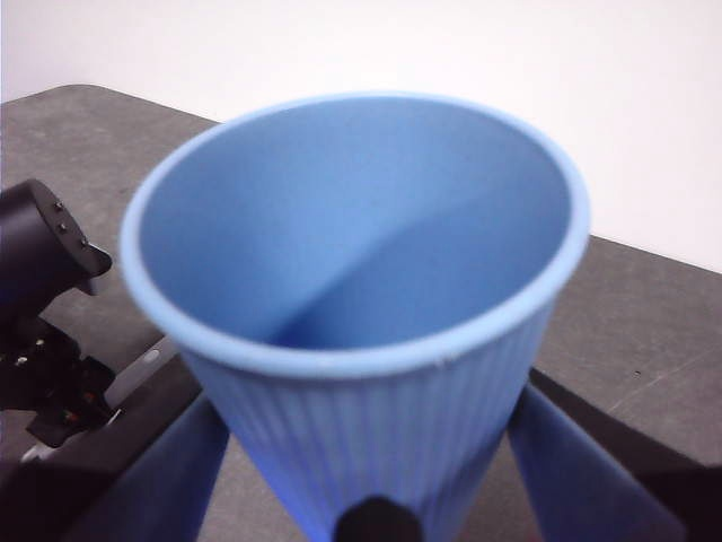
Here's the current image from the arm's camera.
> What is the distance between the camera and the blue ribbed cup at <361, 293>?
141 millimetres
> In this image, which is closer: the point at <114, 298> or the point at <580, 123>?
The point at <114, 298>
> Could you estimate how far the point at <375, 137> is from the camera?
115 millimetres
